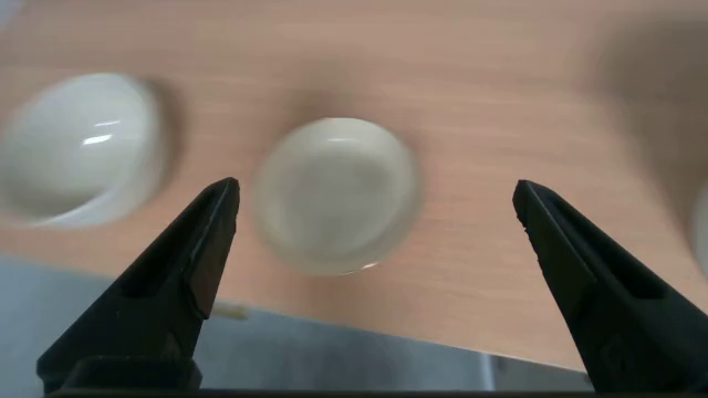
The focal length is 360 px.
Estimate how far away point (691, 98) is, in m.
0.328
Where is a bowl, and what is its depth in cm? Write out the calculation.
Pixel: (337, 182)
Endpoints: (254, 196), (419, 196)
Size in the image = 419 − 254 = 165 px
Physical size ≈ 15.2 cm
Depth = focal length × physical size / size in the image = 360 × 15.2 / 165 = 33.2 cm
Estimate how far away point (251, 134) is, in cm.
40.1
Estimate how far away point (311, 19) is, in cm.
44.0
